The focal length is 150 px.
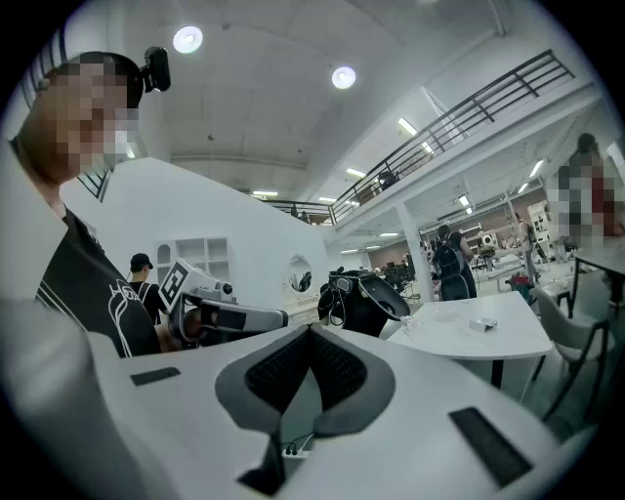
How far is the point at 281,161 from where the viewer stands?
523.6 centimetres

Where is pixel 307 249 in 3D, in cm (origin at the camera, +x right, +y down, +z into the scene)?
(-8.4, -6.9, 262.0)

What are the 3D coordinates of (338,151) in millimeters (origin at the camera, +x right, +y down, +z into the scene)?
(887, -3405, 4342)

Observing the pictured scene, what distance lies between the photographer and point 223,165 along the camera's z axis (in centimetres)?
454.2

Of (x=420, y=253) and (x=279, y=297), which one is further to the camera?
(x=420, y=253)

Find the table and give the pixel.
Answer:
[488,345]

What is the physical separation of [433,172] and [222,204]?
3860 mm

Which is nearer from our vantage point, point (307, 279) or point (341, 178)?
point (307, 279)

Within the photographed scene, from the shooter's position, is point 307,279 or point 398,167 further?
point 398,167

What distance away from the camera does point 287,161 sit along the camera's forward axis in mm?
5314

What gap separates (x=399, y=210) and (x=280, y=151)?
4.580 m

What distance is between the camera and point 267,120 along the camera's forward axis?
348.8 centimetres

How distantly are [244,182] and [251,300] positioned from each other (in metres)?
5.699

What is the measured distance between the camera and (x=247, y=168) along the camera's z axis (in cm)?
508.8

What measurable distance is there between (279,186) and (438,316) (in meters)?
7.230

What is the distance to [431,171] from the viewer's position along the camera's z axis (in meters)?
2.220

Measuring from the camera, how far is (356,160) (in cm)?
532.4

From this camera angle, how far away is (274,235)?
7.691 ft
